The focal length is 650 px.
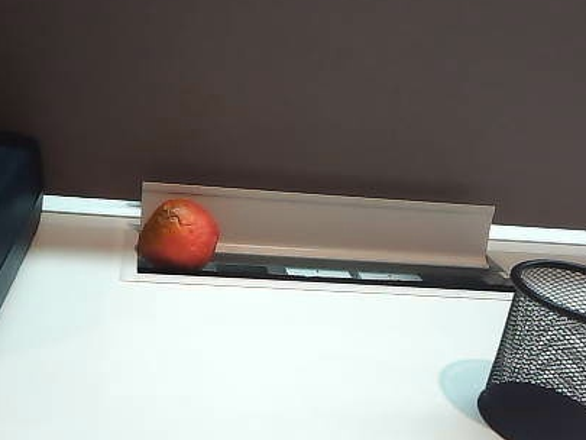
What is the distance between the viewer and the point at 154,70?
62.3 cm

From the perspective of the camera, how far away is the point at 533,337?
1.334ft

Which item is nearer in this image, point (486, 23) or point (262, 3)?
point (262, 3)

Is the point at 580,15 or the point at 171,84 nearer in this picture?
the point at 171,84

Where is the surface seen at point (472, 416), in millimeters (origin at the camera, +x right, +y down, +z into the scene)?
(119, 130, 442)

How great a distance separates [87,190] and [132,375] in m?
0.288

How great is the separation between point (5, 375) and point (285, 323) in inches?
8.52

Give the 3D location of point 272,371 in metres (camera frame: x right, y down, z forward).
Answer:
(-0.014, 0.106, 0.455)

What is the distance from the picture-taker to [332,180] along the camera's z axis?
0.703 meters

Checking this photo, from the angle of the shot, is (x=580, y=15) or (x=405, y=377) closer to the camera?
(x=405, y=377)

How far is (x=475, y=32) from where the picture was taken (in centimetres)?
66.7

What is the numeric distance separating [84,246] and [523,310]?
390 mm

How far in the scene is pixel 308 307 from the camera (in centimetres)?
55.6

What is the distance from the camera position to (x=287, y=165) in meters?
0.688

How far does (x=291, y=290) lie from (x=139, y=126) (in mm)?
223

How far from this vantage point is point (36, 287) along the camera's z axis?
519mm

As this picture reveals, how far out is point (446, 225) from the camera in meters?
0.711

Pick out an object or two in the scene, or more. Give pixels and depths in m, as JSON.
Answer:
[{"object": "black basket", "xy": [569, 359], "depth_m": 0.395}]
